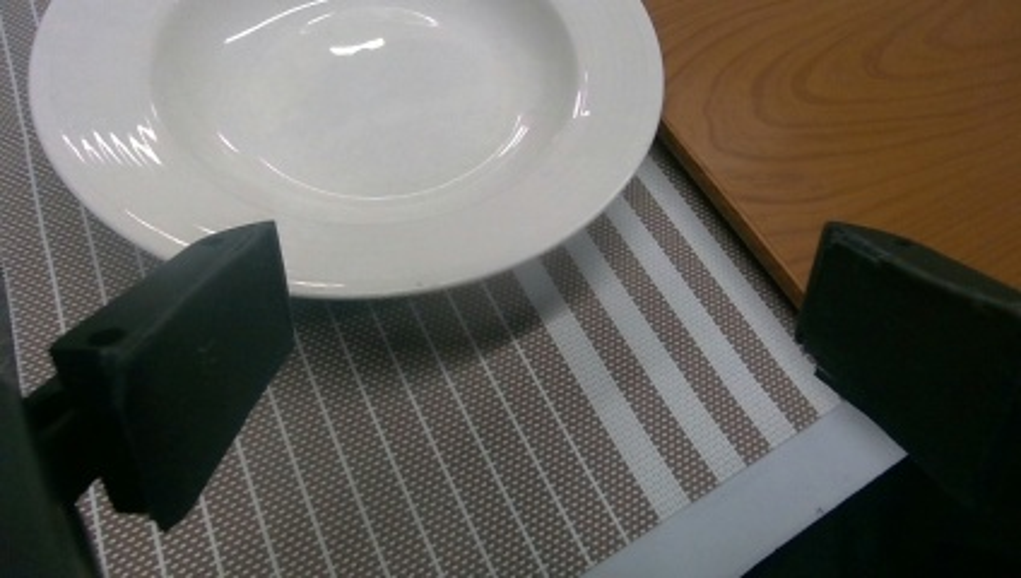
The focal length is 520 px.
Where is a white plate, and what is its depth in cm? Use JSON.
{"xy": [427, 128], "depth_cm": 20.5}
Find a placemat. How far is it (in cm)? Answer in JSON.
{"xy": [494, 420], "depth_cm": 16.3}
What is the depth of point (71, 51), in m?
0.17
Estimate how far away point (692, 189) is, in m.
0.21
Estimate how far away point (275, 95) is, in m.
0.20
